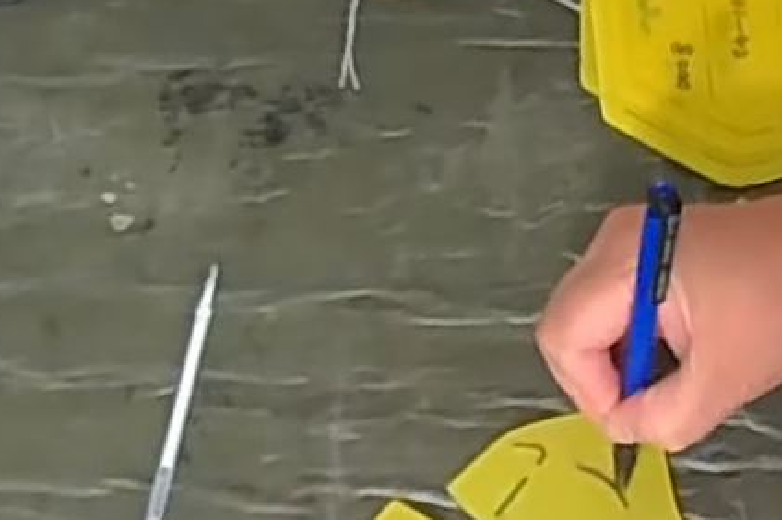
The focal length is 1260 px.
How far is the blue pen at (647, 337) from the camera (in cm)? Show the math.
Edges: (649, 186), (629, 482)
Actual span parallel to the image plane ≈ 10.0 cm
Span in pixels = √((649 − 629)² + (482 − 186)²) = 297 px
Distance from the camera = focal length × actual span ÷ span in pixels = 1260 × 10.0 ÷ 297 = 42.4 cm
